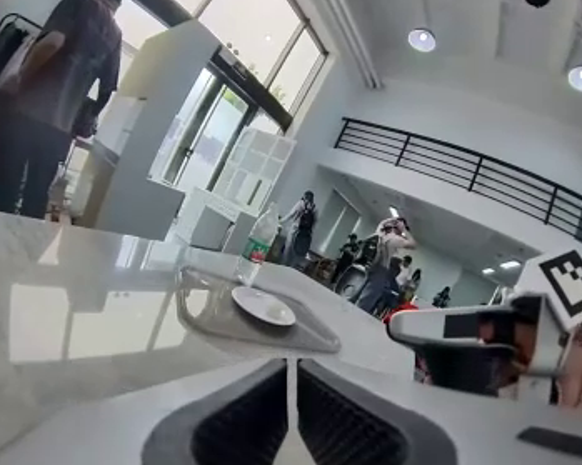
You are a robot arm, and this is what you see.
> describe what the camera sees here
A tilted view over a shiny pale counter with a clear tray, a small white dish and a bottle on it, black gripper fingers at the bottom, and people in a bright high-ceilinged room with a railed upper level behind.
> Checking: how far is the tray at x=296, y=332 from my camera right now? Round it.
Approx. 0.5 m.
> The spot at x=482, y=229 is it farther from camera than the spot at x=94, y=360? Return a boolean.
True
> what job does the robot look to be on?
unclear, maybe handling the items on the counter
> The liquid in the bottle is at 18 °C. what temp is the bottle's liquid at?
18 °C
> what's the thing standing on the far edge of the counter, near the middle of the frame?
clear plastic bottle with a green label
